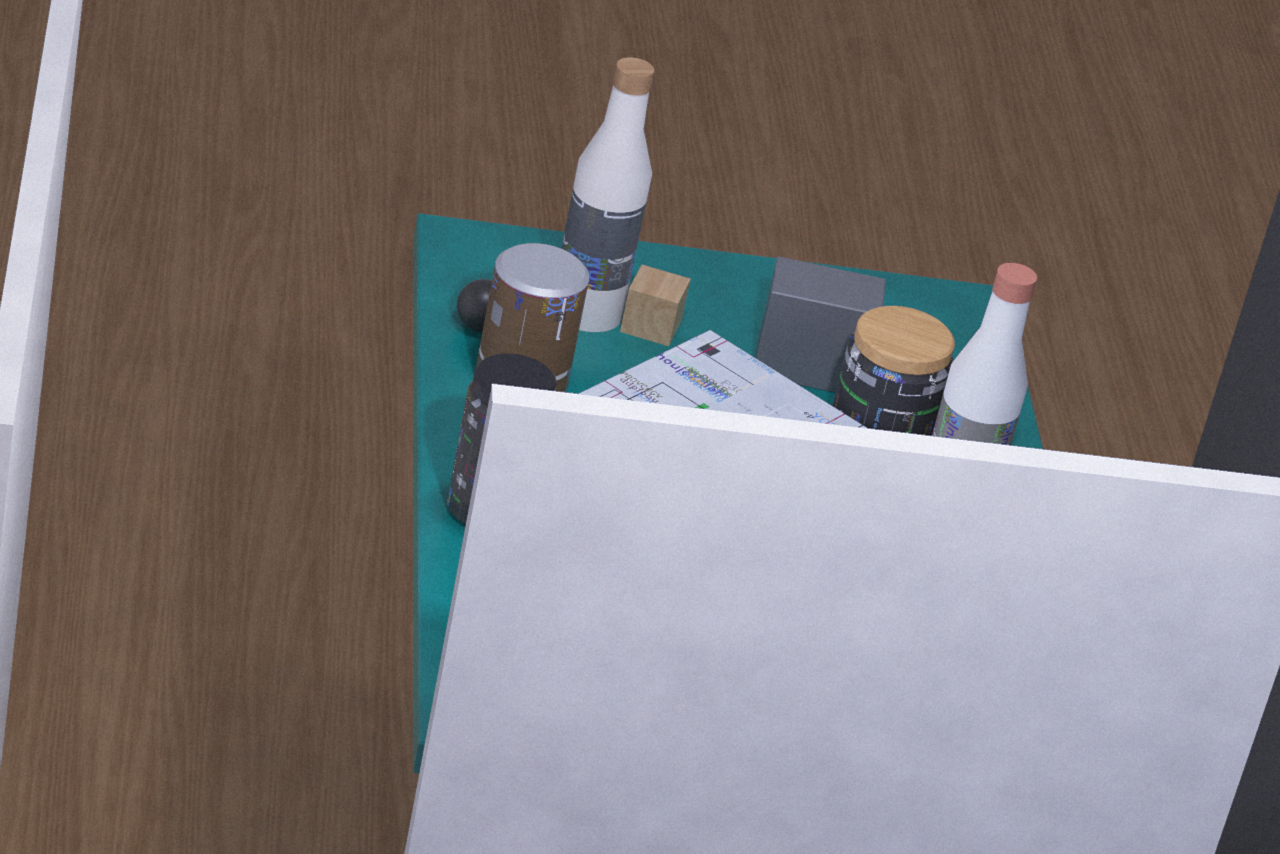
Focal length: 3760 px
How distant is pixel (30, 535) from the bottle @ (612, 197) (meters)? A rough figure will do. 1.3
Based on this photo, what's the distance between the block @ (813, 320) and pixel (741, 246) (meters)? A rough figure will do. 1.8
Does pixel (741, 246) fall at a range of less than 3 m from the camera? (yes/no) No
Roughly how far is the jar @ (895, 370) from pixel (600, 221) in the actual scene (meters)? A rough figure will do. 0.3
